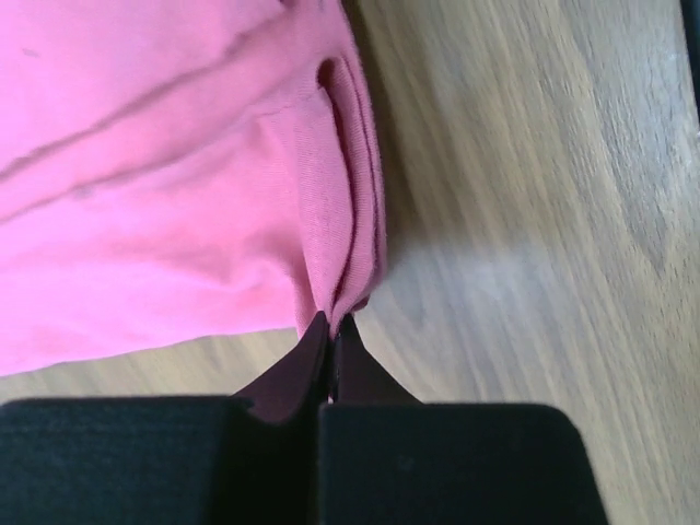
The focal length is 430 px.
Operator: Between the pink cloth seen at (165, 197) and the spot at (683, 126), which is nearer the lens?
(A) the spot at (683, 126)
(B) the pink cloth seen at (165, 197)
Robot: A
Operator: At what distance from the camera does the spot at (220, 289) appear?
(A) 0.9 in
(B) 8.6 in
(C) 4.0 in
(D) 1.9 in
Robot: B
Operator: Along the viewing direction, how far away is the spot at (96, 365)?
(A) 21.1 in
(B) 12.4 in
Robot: B
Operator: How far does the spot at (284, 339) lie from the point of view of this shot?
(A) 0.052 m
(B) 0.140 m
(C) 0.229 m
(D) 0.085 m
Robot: C
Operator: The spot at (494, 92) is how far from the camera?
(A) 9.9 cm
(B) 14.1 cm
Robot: B
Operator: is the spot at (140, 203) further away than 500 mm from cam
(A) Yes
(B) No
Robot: B
